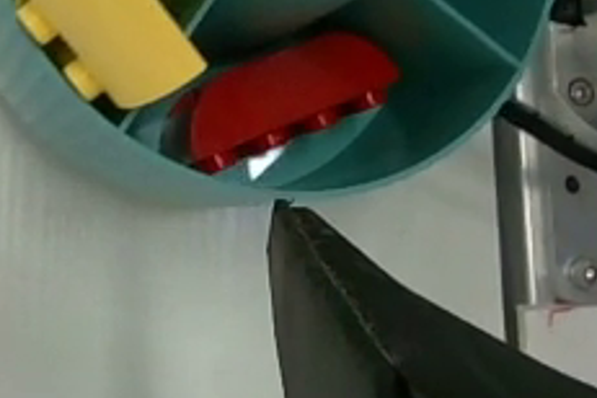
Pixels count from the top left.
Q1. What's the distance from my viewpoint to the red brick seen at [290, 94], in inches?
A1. approximately 10.5 in

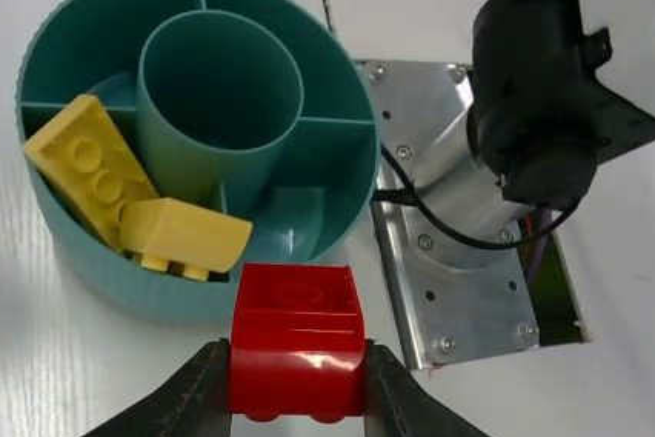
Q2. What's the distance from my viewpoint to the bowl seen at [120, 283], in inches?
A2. approximately 9.3 in

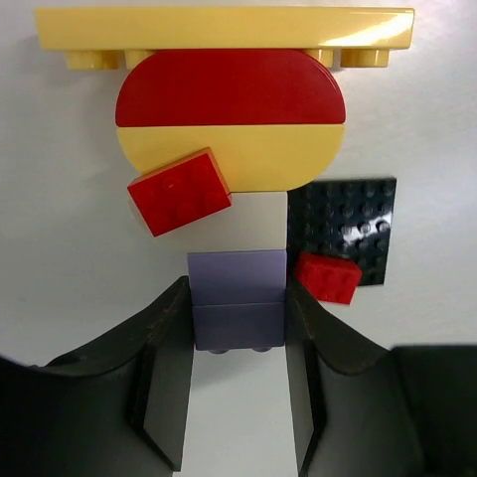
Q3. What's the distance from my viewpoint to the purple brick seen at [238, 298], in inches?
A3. approximately 5.2 in

